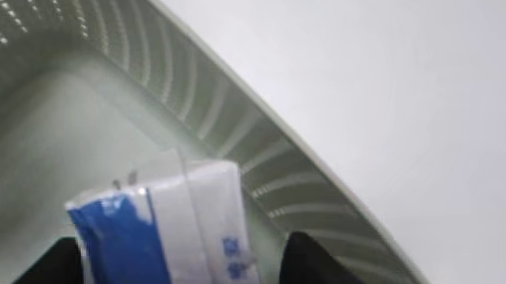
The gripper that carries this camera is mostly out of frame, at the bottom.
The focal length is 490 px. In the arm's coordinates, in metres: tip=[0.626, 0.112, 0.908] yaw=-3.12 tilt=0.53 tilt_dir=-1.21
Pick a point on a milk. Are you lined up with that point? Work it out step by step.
Milk: at (138, 282)
Where the gripper would land: (184, 276)
Offset right in the picture ≈ -0.007 m
Offset up in the picture ≈ 0.000 m
Picture right, in the arm's axes = (cos(yaw), sin(yaw)) = (cos(-3.12), sin(-3.12)) = (-1.000, -0.022)
Picture up, in the arm's axes = (-sin(yaw), cos(yaw)) = (0.022, -1.000)
Move = offset right × picture right + offset up × picture up = -0.007 × (-1.000, -0.022) + 0.000 × (0.022, -1.000) = (0.007, 0.000) m
New position = tip + move = (0.626, 0.112) + (0.007, 0.000) = (0.633, 0.112) m
Length of the move = √(0.007² + 0.000²) = 0.007 m
Lined up (within 0.02 m)? 0.007 < 0.02, so yes
